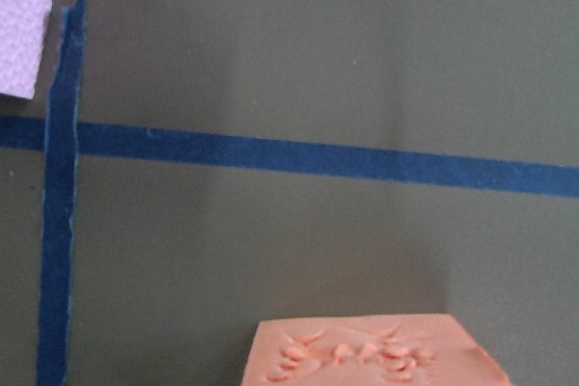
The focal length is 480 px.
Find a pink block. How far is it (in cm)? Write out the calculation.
Pixel: (384, 378)
Edge pixels: (244, 377), (506, 377)
Size in the image = 506 - 244 = 262 px
Physical size ≈ 6.1 cm
Depth = focal length × physical size / size in the image = 480 × 6.1 / 262 = 11.2 cm
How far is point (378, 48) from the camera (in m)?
0.149
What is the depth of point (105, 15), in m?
0.144
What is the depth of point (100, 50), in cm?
14.4
